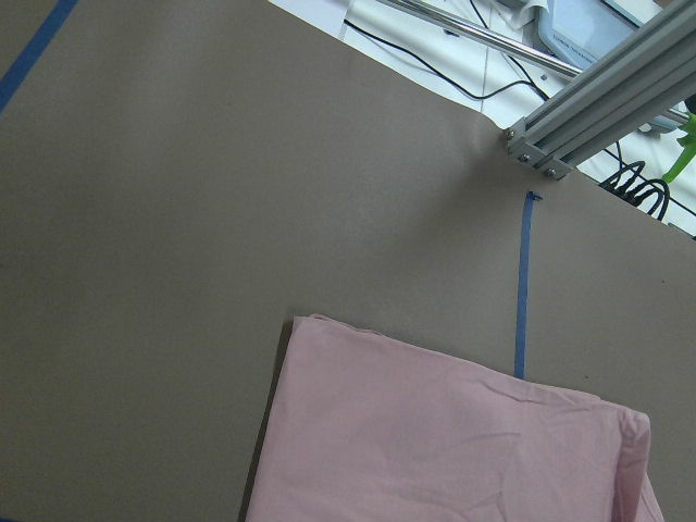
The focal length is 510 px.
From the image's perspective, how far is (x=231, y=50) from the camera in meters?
0.38

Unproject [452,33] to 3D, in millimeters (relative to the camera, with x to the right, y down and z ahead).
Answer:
(142, -315, 690)

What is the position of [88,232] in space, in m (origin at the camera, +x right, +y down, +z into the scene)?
(-0.152, -0.019, 0.295)

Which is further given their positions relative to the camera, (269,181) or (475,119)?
(475,119)

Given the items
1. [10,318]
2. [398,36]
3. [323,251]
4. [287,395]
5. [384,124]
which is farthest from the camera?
[398,36]

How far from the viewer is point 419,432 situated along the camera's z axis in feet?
1.12

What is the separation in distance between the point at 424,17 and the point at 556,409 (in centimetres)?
47.7

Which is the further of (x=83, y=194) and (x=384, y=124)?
(x=384, y=124)

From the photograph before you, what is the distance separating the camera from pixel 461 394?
0.37 m

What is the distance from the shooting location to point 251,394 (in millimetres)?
304

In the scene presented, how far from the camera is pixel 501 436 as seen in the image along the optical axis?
14.57 inches

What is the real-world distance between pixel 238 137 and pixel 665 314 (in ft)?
1.46

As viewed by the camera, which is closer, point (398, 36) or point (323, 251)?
point (323, 251)

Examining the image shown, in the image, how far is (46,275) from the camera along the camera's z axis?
27.8 cm

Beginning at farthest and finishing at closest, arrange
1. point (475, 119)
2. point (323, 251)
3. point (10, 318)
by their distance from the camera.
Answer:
point (475, 119), point (323, 251), point (10, 318)

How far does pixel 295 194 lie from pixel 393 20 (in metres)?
0.39

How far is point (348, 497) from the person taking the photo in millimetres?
307

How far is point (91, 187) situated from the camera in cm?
30.5

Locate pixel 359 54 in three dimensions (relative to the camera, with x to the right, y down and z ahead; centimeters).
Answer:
(0.9, -18.3, 44.2)

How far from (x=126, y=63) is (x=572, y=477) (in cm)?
44.2

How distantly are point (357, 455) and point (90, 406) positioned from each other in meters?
0.16

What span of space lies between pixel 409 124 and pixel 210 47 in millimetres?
173

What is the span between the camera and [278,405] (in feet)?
1.01
